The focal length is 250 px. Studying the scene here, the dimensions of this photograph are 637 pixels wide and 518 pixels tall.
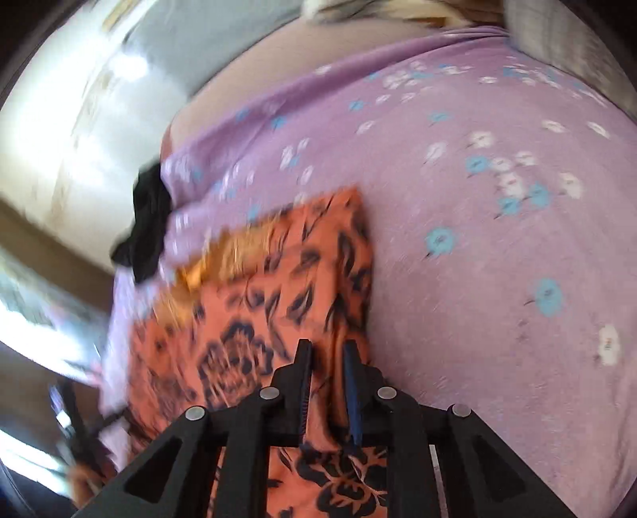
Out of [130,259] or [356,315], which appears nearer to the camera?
[356,315]

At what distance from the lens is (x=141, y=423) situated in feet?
0.833

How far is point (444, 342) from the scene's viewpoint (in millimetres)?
124

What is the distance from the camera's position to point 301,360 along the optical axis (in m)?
0.105

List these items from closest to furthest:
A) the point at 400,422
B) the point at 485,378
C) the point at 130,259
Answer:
1. the point at 400,422
2. the point at 485,378
3. the point at 130,259

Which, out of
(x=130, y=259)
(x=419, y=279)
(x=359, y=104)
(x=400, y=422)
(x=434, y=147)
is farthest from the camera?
(x=130, y=259)

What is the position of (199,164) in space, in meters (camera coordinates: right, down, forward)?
(-0.254, -0.241, 0.417)

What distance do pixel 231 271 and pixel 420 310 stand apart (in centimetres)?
19.1

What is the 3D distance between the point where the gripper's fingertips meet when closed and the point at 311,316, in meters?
0.025

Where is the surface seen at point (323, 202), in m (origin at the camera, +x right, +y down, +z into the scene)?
(0.001, -0.068, 0.204)

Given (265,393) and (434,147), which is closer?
(265,393)

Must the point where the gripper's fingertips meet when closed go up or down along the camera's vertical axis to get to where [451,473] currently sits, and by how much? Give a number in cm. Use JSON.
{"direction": "down", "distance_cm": 2.1}

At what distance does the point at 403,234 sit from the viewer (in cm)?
17.0

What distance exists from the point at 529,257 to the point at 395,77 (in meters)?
0.338

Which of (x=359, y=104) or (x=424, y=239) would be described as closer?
(x=424, y=239)

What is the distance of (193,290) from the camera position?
29.0 cm

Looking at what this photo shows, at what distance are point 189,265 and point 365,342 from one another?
30.2 cm

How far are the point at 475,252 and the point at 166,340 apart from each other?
36.1cm

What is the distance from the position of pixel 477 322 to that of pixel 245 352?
6.29 inches

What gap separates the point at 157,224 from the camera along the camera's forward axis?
0.495m

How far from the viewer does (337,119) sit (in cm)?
29.8

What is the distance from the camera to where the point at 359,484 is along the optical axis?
0.104 metres

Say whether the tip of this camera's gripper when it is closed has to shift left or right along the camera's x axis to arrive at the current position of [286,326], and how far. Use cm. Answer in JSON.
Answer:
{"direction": "left", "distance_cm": 2.5}

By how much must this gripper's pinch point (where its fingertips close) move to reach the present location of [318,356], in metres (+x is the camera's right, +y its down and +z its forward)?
(-0.004, 0.006, 0.003)

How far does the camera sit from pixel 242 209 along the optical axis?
0.336m

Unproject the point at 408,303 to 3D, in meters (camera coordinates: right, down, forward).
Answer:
(0.054, 0.014, 0.147)

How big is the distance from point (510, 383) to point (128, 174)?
75.81 inches
